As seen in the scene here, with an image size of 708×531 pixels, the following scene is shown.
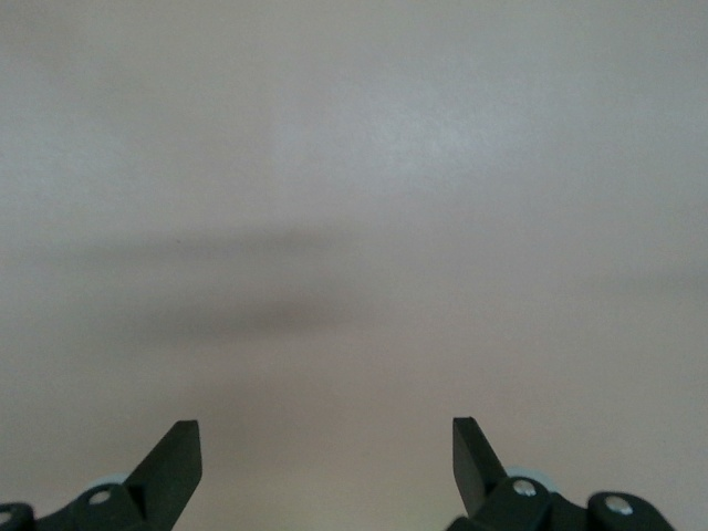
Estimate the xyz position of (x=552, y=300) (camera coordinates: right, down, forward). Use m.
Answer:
(0.262, 0.044, 0.570)

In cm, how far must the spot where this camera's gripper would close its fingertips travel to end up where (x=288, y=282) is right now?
40.7

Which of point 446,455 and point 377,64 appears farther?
point 446,455

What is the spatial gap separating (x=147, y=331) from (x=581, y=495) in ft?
2.20

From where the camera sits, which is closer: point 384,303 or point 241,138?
point 241,138

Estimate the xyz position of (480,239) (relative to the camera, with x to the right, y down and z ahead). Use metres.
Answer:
(0.160, -0.036, 0.551)

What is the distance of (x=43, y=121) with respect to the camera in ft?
1.69

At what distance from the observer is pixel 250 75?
0.51m

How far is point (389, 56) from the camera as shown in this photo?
0.50 m

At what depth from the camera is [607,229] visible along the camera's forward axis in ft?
1.81

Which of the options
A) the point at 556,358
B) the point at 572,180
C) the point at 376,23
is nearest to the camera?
the point at 376,23

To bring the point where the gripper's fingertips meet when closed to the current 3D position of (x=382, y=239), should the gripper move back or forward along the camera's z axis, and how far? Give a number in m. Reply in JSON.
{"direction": "forward", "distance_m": 0.386}

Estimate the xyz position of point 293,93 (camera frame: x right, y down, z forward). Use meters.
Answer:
(-0.076, -0.208, 0.511)

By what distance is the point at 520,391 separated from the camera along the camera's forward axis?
1.957ft

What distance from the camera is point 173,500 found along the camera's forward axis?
127 mm

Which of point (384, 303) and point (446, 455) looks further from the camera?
point (446, 455)

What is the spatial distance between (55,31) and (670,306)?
0.84 m

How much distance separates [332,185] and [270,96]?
0.420 ft

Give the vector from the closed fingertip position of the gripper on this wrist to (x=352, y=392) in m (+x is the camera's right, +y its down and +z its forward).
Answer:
(0.005, 0.114, 0.431)

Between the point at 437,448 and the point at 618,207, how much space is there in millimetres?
410

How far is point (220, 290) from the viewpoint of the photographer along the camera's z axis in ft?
1.84

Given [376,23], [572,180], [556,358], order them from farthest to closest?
1. [556,358]
2. [572,180]
3. [376,23]

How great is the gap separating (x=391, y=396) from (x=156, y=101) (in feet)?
1.59

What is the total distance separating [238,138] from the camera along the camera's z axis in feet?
1.71

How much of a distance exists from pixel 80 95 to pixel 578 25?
59.7 centimetres

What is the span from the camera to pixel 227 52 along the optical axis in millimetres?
501

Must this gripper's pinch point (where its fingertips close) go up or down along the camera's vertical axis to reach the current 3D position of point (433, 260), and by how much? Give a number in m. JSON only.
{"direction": "up", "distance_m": 0.068}
